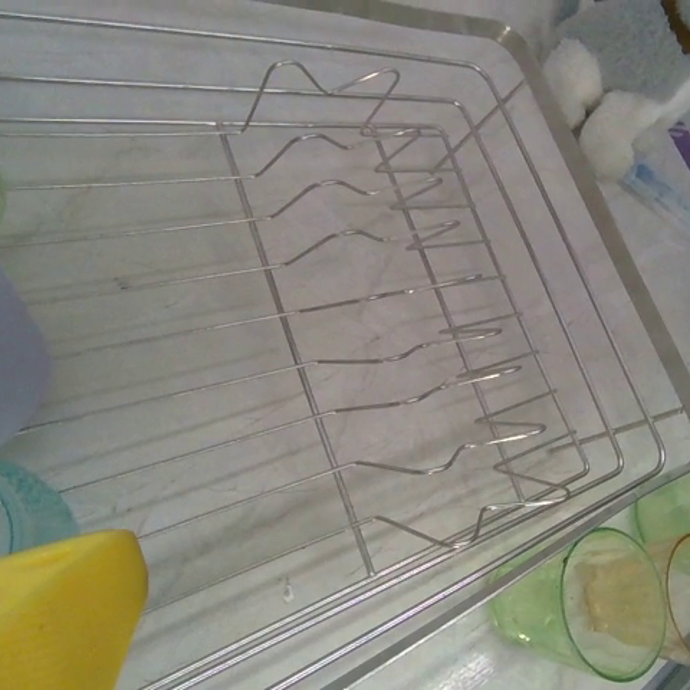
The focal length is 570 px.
Question: If the robot was trying to centre the green cup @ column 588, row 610, did its aim overshoot to the right?
Answer: no

Question: To put the green cup at the image centre by turning the camera, should the camera turn right or left?
Answer: right

